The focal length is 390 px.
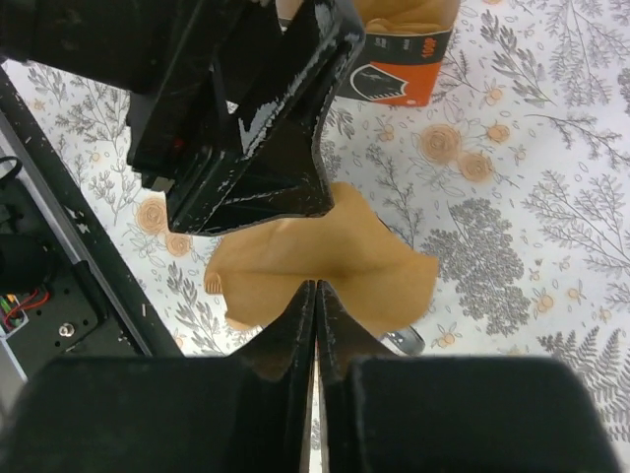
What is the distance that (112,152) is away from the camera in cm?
42.0

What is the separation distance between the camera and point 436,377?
32mm

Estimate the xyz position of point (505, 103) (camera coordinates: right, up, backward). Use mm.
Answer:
(180, 132, -368)

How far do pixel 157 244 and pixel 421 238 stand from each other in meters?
0.273

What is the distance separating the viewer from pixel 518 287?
36.0 centimetres

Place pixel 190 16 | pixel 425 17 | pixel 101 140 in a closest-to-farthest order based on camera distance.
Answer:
1. pixel 190 16
2. pixel 425 17
3. pixel 101 140

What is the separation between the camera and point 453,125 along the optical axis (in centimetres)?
37.4

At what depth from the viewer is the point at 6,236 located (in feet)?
1.236

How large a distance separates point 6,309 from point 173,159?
1.365 ft

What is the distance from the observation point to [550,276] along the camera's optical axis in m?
0.356

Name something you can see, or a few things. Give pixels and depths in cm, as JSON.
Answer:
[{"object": "filter box", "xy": [404, 74], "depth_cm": 31.0}]

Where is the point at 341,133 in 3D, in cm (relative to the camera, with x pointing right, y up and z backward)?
(2.2, 10.8, -38.8)

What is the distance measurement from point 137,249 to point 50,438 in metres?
0.419

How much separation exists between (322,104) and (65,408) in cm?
10.3

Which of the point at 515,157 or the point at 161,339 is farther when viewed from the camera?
the point at 161,339

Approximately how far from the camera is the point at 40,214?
0.425 metres

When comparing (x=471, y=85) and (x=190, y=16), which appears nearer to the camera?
(x=190, y=16)

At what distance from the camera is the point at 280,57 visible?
0.109 m
